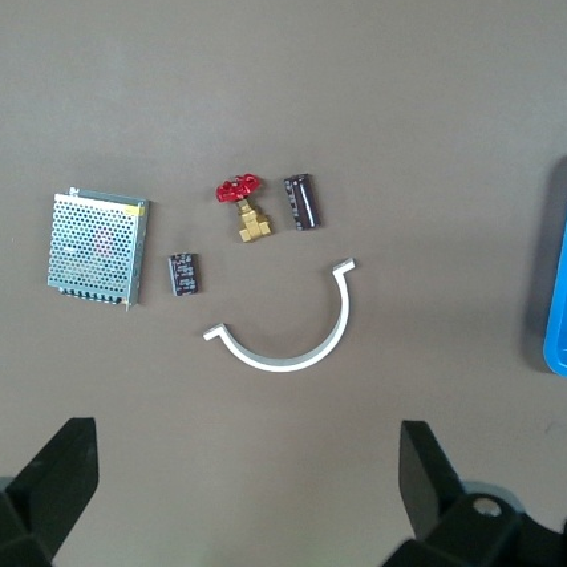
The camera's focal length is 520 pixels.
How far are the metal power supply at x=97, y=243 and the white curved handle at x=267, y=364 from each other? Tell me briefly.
roughly 24.5 cm
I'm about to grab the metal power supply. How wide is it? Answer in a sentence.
It measures about 10.6 cm.
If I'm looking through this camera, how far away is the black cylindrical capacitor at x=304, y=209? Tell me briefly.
58.3 cm from the camera.
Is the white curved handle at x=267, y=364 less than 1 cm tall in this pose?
nope
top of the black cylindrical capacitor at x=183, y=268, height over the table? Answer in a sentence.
Its top is 2.9 cm up.
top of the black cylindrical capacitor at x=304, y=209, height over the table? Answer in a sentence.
Its top is 2.7 cm up.
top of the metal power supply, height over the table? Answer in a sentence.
It reaches 3.8 cm.
